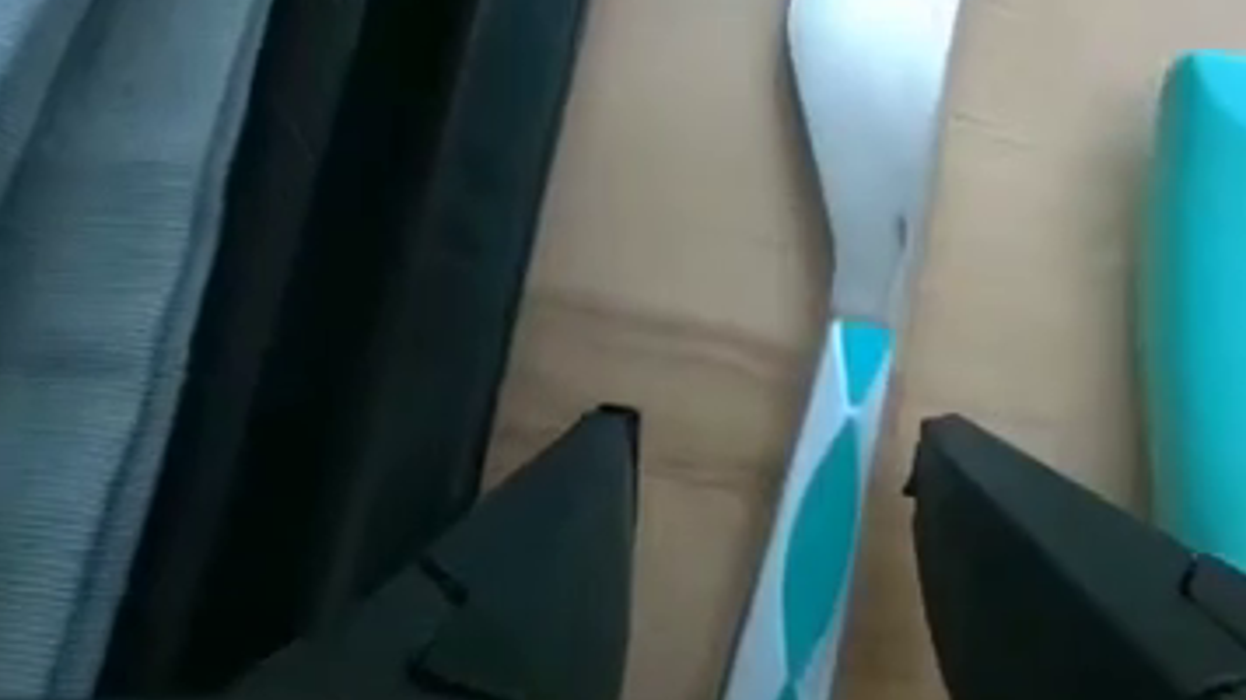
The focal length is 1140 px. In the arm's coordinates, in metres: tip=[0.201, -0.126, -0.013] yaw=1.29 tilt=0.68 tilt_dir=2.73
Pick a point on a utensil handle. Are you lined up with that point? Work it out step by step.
Utensil handle: at (806, 547)
Going straight down, the gripper lands at: (792, 480)
Error right in the picture ≈ 0.002 m
Error up in the picture ≈ -0.006 m
Picture right, in the arm's axes = (cos(yaw), sin(yaw)) = (cos(1.29), sin(1.29)) = (0.277, 0.961)
Picture up, in the arm's axes = (-sin(yaw), cos(yaw)) = (-0.961, 0.277)
Move = error right · picture right + error up · picture up = 0.002 · (0.277, 0.961) + (-0.006) · (-0.961, 0.277) = (0.006, 0.000) m
New position = tip + move = (0.201, -0.126) + (0.006, 0.000) = (0.207, -0.126) m
Distance to move = √(0.006² + 0.000²) = 0.006 m
Lined up (within 0.02 m)? 0.006 < 0.02, so yes
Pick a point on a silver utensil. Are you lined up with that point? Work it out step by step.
Silver utensil: at (876, 113)
Going straight down, the gripper lands at: (792, 480)
Error right in the picture ≈ 0.011 m
Error up in the picture ≈ 0.041 m
Picture right, in the arm's axes = (cos(yaw), sin(yaw)) = (cos(1.29), sin(1.29)) = (0.277, 0.961)
Picture up, in the arm's axes = (-sin(yaw), cos(yaw)) = (-0.961, 0.277)
Move = error right · picture right + error up · picture up = 0.011 · (0.277, 0.961) + 0.041 · (-0.961, 0.277) = (-0.036, 0.022) m
New position = tip + move = (0.201, -0.126) + (-0.036, 0.022) = (0.165, -0.104) m
Distance to move = √((-0.036)² + 0.022²) = 0.042 m
Lined up (within 0.02 m)? 0.042 ≥ 0.02, so no
